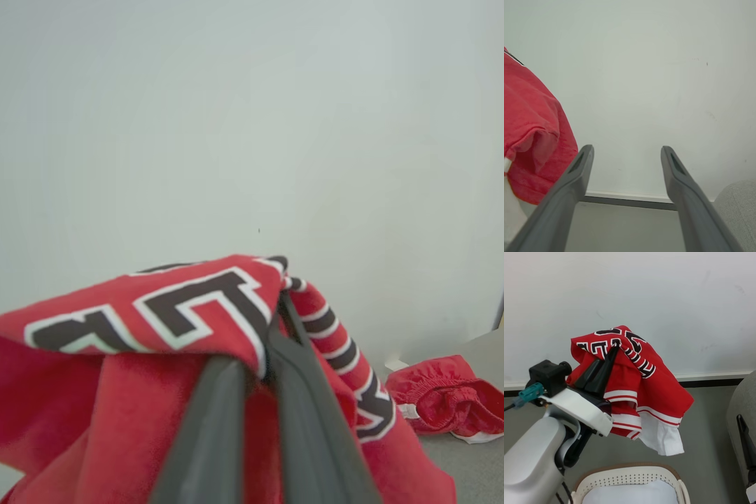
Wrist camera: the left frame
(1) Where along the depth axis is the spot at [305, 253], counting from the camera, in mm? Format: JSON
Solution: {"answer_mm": 767}
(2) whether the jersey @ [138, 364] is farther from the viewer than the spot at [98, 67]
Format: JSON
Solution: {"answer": false}
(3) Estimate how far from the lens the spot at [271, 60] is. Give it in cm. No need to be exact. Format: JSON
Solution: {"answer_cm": 61}
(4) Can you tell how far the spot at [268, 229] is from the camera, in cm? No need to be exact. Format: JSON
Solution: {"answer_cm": 69}
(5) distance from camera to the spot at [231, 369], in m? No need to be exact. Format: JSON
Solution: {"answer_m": 0.08}
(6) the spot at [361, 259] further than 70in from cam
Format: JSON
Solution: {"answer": false}
